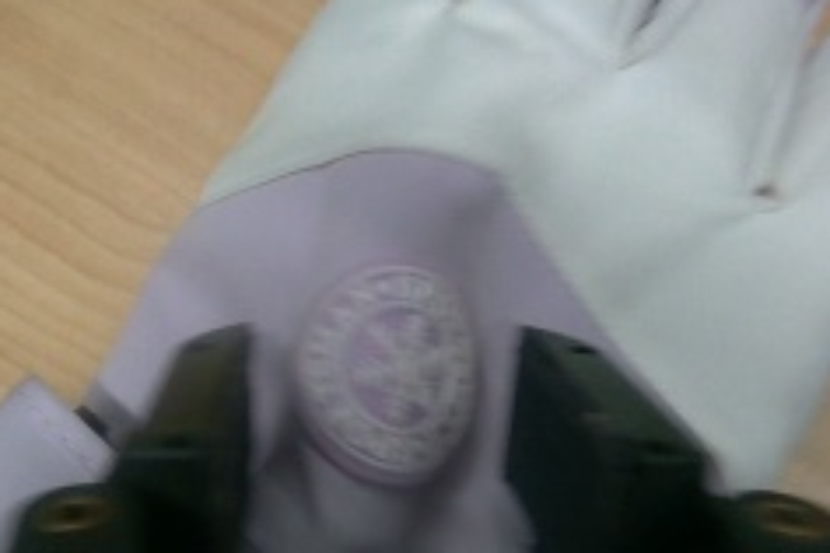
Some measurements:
the round badge camera distance: 9.2 cm
the round badge real width: 2.1 cm
